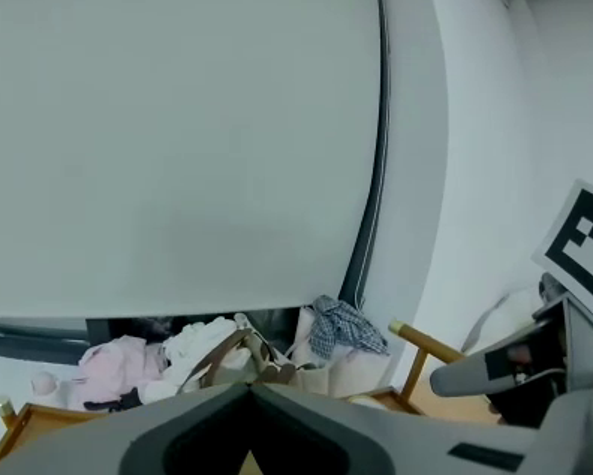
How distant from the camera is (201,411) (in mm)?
63

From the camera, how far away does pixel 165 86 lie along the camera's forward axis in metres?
0.472

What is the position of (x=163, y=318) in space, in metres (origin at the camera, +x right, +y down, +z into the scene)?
(-0.547, 0.331, 0.789)

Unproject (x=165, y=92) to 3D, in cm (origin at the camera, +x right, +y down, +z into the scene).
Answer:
(-30.8, -38.5, 47.4)

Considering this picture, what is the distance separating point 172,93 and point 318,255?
65.1 centimetres

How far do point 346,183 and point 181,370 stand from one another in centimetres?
75.8

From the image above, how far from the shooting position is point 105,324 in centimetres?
47.3

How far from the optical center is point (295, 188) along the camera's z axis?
0.694 m

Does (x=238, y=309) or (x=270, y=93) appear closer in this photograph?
(x=270, y=93)

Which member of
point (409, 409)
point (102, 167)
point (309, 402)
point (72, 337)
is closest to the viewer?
point (309, 402)

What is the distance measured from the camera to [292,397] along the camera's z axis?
0.082 m

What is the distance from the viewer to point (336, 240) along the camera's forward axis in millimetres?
813

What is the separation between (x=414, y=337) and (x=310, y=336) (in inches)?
16.35

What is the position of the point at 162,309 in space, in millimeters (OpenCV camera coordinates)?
(-385, 203, 553)

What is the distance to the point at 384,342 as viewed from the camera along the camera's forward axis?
27.57 inches

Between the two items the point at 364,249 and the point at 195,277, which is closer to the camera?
the point at 195,277

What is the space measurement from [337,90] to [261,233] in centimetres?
52.8

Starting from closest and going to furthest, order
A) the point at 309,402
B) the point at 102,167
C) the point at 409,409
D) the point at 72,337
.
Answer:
the point at 309,402 < the point at 409,409 < the point at 102,167 < the point at 72,337

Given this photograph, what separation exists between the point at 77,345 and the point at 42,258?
395mm

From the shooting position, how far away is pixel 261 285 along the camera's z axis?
0.703 m

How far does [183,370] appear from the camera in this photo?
441mm

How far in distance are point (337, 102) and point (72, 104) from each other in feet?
2.480

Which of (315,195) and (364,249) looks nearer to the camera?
(315,195)
